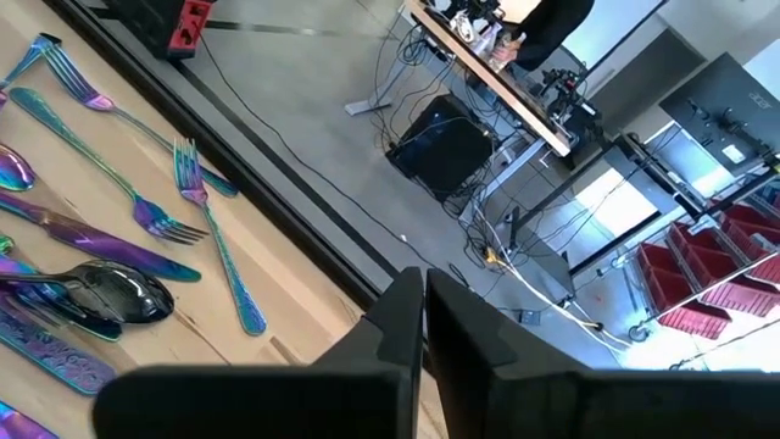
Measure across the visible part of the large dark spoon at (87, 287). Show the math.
True size: about 3.2 cm
Edges: (81, 307), (96, 262)
Apparent size = sqrt((96 - 81)^2 + (307 - 262)^2) = 47 px
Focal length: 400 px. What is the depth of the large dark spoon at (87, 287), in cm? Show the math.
Distance = focal length * true size / apparent size = 400 * 3.2 / 47 = 27.2 cm
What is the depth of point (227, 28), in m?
2.242
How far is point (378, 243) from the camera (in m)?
1.831
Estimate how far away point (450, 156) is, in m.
2.355
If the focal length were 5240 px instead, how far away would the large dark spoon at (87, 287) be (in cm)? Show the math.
Distance = focal length * true size / apparent size = 5240 * 3.2 / 47 = 356.8 cm
